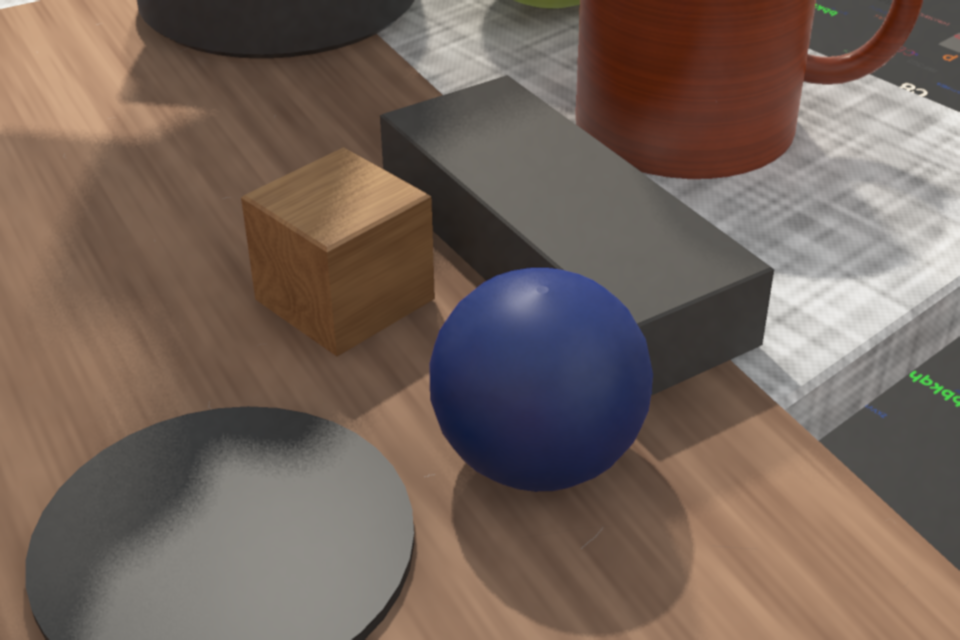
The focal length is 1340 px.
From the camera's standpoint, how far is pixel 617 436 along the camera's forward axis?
32.5 centimetres

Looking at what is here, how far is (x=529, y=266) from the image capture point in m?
0.393

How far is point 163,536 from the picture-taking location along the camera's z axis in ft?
1.095

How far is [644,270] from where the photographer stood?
377 mm

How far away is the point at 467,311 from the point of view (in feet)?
1.079

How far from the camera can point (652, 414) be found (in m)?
0.373

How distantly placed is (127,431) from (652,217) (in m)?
0.163

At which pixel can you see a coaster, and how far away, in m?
(224, 534), 0.334 m

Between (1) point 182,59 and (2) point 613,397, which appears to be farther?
(1) point 182,59

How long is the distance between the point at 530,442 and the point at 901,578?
97mm

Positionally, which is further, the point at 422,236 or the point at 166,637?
the point at 422,236

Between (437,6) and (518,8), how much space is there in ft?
0.115

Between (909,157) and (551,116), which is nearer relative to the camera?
(551,116)

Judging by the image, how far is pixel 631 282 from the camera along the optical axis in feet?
1.223

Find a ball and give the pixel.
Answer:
[540,379]

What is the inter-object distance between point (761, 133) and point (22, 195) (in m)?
0.256

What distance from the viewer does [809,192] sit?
0.462 m

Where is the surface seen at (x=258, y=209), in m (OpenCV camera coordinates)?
(-0.064, -0.032, 0.387)

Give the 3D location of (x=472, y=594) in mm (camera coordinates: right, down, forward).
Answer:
(-2, 66, 324)
